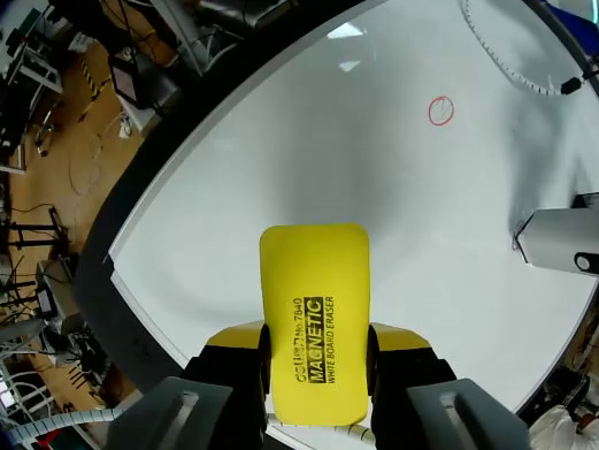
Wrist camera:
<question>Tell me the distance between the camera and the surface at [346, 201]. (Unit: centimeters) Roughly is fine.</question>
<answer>20 cm</answer>
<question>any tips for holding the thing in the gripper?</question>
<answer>keep a steady, gentle grip on its two long sides so it doesn't slip or get squashed.</answer>
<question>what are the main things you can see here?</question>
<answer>yellow eraser, white table, gripper, grey metallic object, hose, cables</answer>
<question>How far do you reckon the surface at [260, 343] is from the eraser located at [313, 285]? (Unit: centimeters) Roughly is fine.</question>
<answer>3 cm</answer>
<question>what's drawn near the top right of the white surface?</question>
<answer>a small red circle</answer>
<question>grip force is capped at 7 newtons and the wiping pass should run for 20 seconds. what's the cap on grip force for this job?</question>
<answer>the grip force is capped at 7 newtons.</answer>
